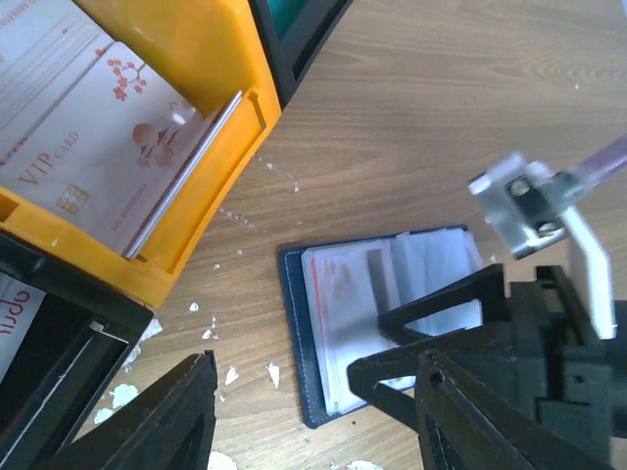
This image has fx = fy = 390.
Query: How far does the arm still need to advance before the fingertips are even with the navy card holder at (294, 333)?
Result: 10.3 cm along the approach axis.
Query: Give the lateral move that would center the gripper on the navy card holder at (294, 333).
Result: For the navy card holder at (294, 333): 1.1 cm to the left.
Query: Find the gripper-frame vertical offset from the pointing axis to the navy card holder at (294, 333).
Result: The TCP, moving up or down in gripper coordinates to center on the navy card holder at (294, 333), needs to go 7.1 cm down.
